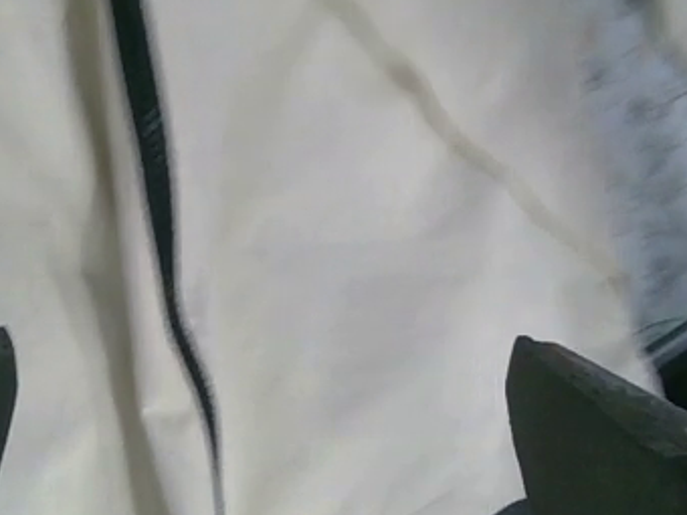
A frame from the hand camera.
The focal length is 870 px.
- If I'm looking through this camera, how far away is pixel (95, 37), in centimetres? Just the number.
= 28.1
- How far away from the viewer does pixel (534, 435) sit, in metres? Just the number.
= 0.141
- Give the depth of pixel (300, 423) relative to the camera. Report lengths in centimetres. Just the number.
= 35.9
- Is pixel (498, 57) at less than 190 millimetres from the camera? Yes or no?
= no
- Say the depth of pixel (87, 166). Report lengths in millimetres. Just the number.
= 290
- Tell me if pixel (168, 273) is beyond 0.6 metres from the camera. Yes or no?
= no
